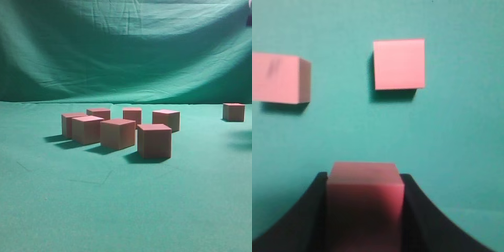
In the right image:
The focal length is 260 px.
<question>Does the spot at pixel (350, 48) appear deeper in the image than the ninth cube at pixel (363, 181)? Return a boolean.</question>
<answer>True</answer>
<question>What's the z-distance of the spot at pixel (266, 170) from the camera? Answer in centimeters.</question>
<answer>21.0 cm.</answer>
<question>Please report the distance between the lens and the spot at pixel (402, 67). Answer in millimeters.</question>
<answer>164 mm.</answer>
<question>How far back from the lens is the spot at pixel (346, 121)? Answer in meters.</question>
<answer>0.200 m.</answer>
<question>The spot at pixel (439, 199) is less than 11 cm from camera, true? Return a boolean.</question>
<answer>False</answer>
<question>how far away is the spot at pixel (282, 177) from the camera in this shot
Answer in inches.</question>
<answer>8.3 in.</answer>
